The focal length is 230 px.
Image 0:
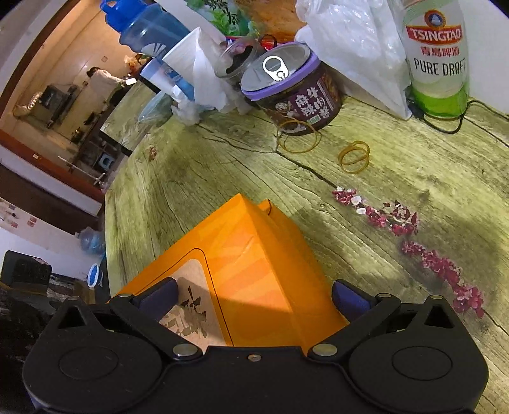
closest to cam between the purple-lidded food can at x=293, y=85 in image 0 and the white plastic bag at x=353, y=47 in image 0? The white plastic bag.
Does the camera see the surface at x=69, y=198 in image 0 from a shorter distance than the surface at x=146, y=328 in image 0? No.
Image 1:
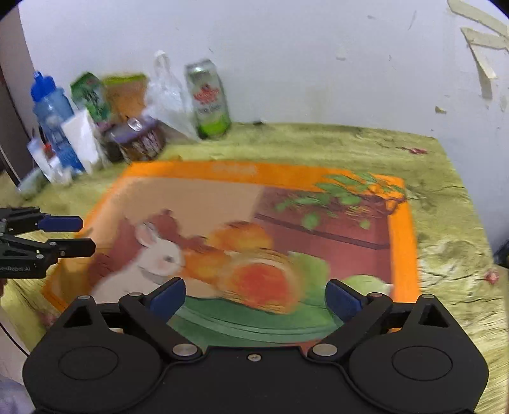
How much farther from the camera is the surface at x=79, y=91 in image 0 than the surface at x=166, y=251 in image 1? 2460 mm.
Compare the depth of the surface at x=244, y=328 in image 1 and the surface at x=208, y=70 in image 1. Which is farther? The surface at x=208, y=70 in image 1.
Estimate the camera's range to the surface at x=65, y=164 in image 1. ~482 mm.
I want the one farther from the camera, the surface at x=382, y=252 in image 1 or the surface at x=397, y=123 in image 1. The surface at x=397, y=123 in image 1.
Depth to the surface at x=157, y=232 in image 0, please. ~369 mm.
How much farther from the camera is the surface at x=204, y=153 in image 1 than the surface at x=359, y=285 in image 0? 270 mm.
